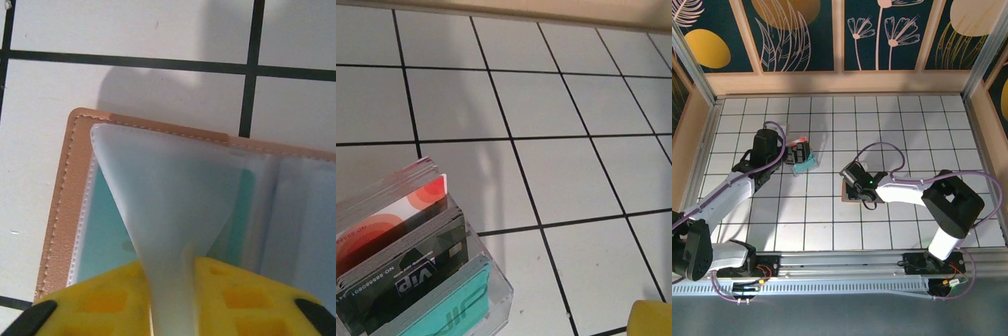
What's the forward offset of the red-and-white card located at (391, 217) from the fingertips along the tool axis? 4 in.
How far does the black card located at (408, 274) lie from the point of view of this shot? 8 in.
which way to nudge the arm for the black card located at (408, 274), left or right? Left.
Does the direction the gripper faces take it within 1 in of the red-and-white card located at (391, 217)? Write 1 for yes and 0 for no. 0
